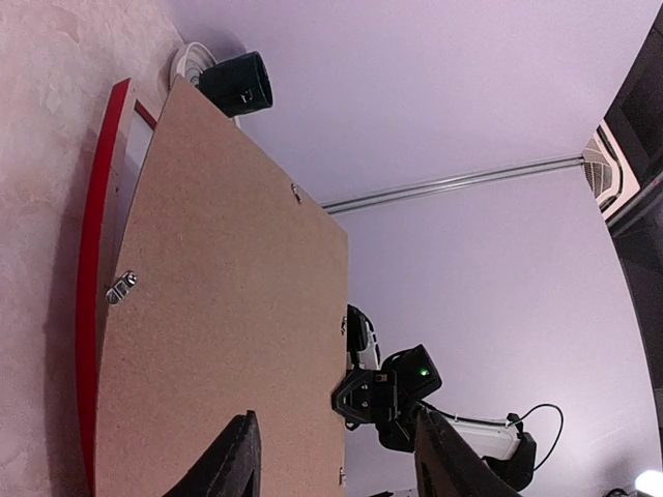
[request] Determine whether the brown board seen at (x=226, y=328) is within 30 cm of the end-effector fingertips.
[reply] Yes
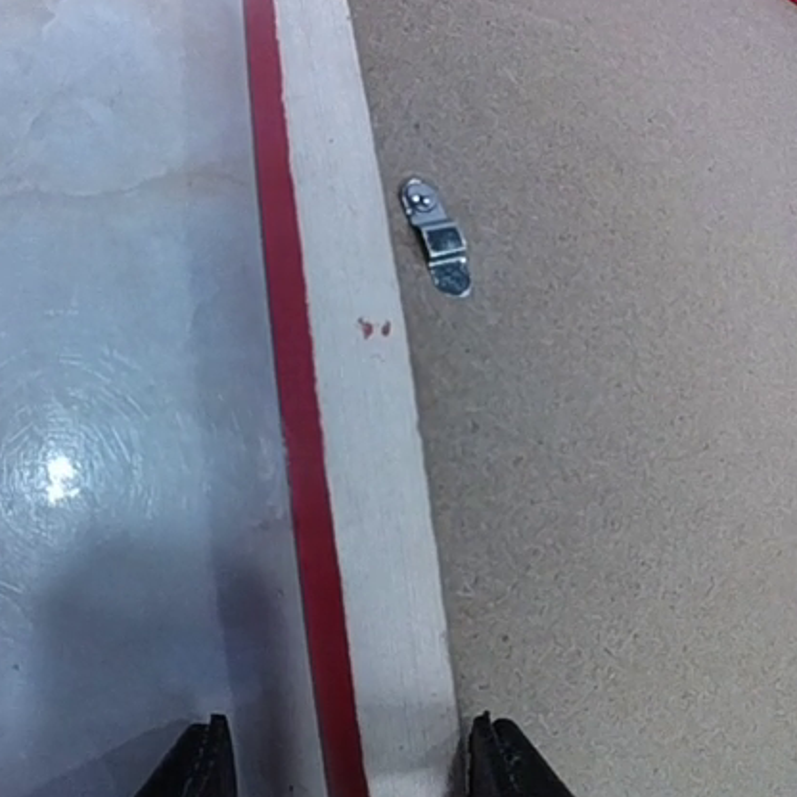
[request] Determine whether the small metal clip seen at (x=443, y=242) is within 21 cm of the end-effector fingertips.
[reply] Yes
